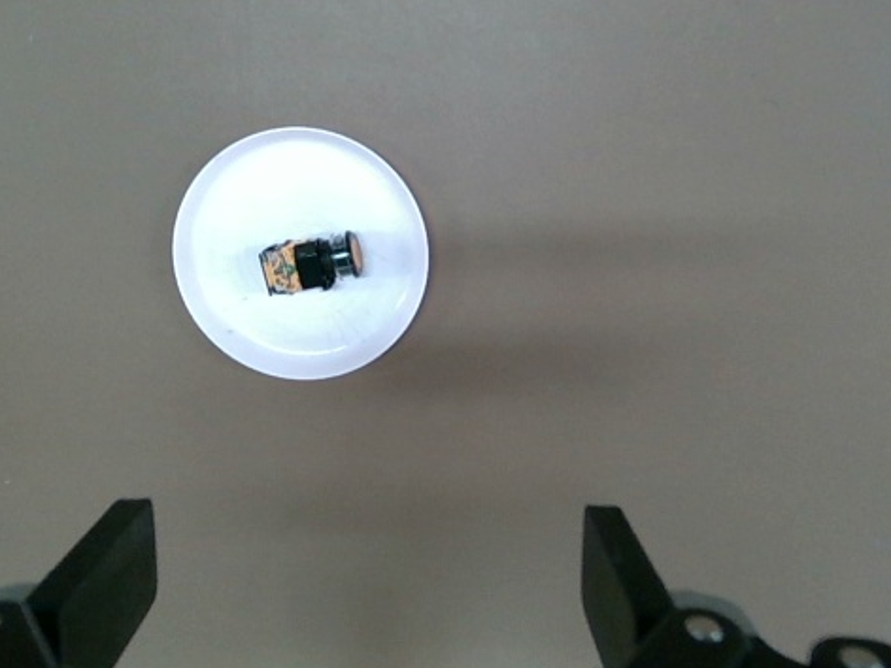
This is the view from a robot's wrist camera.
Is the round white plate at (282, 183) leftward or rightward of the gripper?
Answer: Pretty sure it's left.
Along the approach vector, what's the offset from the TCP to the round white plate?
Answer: That'd be 37.6 cm.
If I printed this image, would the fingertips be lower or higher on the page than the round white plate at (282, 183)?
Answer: In the image, the fingertips appear lower than the round white plate at (282, 183).
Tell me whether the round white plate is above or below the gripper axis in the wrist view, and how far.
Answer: Nudge it 7.0 cm up.
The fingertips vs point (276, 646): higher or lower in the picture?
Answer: In the picture, the fingertips appear higher than point (276, 646).
